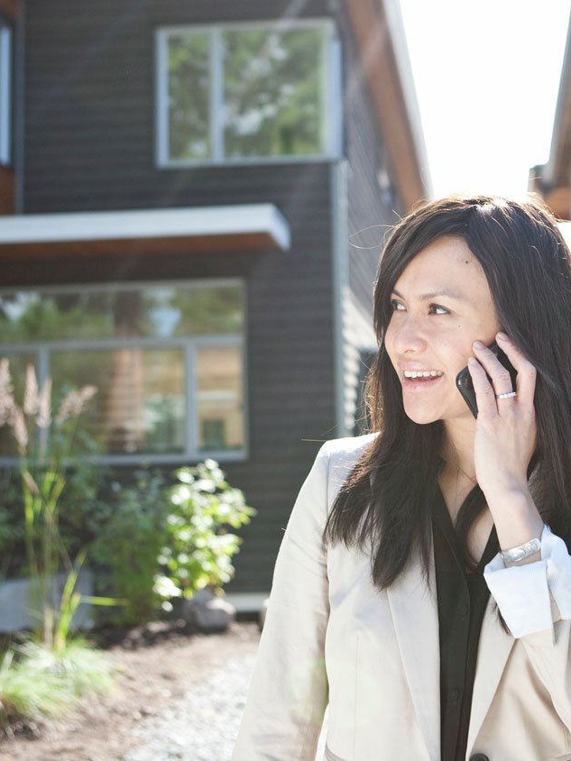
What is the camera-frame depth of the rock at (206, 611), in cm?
653.1
